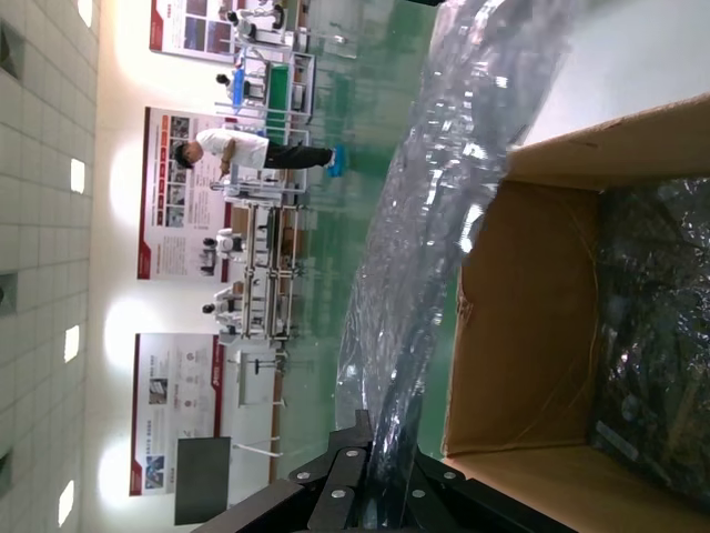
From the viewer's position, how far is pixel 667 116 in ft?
0.61

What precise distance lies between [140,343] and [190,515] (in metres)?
2.42

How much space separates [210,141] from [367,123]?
1404 mm

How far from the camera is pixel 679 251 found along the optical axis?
30.2 cm

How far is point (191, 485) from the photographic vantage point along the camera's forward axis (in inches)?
227.93

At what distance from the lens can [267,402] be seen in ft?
20.69

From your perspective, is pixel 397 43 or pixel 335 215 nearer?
pixel 397 43

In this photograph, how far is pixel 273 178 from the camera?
578.7 cm

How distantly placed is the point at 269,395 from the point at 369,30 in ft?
16.02

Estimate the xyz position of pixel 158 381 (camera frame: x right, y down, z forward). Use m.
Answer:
(-2.741, 1.649, 6.116)

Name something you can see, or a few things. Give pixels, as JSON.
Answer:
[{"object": "bag", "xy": [445, 244]}]

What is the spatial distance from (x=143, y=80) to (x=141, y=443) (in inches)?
199.46

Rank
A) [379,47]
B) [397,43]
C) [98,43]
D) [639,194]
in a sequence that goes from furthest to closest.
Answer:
[98,43]
[379,47]
[397,43]
[639,194]

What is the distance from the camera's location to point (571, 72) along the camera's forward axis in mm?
454

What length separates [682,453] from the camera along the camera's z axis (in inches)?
11.72

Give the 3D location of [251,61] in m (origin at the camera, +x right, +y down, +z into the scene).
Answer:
(-1.310, -2.635, 5.624)

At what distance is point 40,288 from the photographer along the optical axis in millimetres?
4840

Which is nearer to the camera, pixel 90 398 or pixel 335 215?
pixel 335 215
